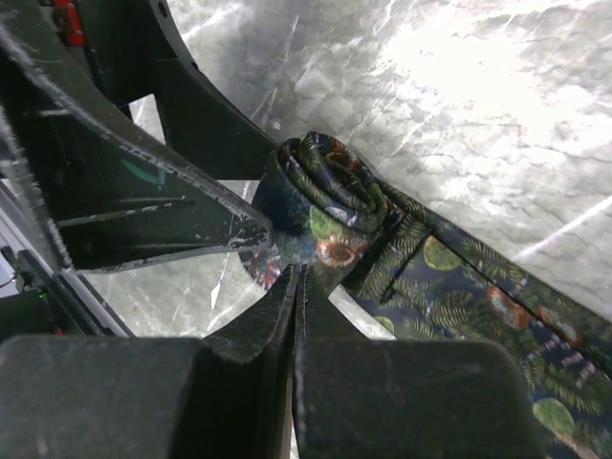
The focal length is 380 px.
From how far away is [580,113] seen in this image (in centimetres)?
14.3

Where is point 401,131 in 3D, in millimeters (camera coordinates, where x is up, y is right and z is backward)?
(47, 43, -185)

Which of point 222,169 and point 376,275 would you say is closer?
point 376,275

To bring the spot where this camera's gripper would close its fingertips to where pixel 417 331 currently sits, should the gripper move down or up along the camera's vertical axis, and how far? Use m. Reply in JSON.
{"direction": "down", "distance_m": 0.034}

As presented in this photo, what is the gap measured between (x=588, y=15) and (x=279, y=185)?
135 millimetres

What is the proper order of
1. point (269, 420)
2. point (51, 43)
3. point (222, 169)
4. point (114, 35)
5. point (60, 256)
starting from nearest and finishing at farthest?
point (269, 420), point (51, 43), point (60, 256), point (114, 35), point (222, 169)

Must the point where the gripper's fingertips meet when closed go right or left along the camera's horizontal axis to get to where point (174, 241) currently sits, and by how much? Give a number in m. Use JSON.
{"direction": "left", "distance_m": 0.053}

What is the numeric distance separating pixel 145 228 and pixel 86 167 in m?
0.031

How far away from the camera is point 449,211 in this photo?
17.7cm

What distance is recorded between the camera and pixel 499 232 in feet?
0.545

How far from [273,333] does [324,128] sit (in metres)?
0.151

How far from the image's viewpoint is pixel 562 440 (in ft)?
0.509

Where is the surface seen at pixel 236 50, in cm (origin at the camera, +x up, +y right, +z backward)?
(11.3, -4.9, -23.8)

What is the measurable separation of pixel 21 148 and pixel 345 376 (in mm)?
137

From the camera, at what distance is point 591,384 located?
0.145m

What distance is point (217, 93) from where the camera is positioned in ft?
0.688

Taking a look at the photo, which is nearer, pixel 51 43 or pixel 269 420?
pixel 269 420

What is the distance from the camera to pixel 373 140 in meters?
0.194

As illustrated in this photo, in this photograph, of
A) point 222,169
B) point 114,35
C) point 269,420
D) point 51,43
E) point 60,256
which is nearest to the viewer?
point 269,420

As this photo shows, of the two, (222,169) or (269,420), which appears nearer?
(269,420)

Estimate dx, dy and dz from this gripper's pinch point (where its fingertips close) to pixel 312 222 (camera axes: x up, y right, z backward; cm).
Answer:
(2.1, 0.5, -1.2)

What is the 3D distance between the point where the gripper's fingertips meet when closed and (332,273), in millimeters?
23

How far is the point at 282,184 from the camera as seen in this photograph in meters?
0.170

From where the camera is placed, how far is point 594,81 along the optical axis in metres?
0.139

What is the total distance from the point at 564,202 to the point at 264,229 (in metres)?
0.122

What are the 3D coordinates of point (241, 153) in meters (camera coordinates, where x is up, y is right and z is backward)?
(0.043, -0.041, -0.216)

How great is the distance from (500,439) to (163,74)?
215mm
